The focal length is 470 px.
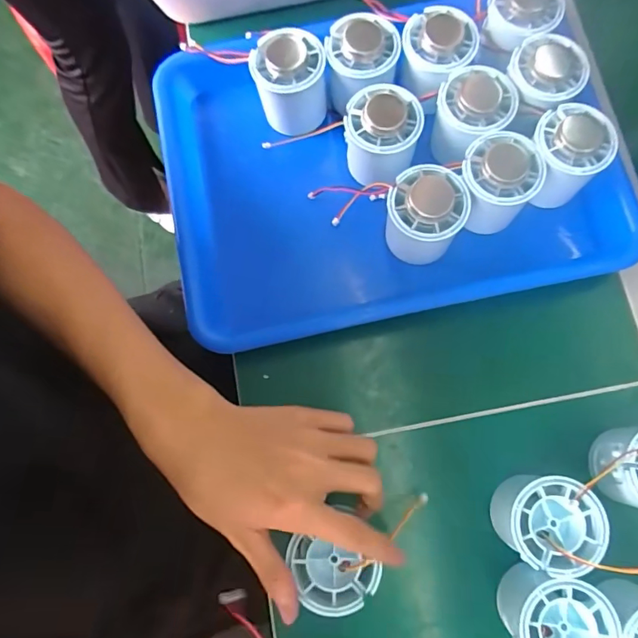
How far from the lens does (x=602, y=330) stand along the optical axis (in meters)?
0.348

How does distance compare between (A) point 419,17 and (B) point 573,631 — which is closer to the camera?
(B) point 573,631

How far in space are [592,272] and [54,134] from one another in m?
1.369

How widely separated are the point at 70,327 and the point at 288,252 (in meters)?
0.157

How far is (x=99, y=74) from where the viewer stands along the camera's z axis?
764 millimetres

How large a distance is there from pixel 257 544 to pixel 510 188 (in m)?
0.276

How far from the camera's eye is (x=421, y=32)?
349mm

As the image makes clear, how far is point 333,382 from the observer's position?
1.134 feet

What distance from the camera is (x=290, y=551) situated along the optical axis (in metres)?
0.271

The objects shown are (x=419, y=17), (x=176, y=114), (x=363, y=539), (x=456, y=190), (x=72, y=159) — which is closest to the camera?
(x=363, y=539)

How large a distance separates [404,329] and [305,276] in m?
0.090

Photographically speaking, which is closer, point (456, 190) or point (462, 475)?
point (456, 190)

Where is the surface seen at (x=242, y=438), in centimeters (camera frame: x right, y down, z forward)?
(-4.2, 6.7, 25.7)

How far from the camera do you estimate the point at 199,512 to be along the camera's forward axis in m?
0.262

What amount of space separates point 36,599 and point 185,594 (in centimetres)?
14.0

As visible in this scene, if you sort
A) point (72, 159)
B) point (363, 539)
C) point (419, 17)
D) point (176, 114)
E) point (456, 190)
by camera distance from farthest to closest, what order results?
point (72, 159) → point (176, 114) → point (419, 17) → point (456, 190) → point (363, 539)

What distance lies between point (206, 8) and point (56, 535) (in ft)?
1.354

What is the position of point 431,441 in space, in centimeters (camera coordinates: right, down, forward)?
(10.4, 11.4, 42.1)

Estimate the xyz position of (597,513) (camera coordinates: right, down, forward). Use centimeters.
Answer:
(16.5, 11.6, 26.4)

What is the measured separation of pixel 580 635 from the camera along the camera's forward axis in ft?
0.833

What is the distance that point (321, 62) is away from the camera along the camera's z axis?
0.349 metres

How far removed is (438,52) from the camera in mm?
341

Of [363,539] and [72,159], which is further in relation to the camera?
[72,159]
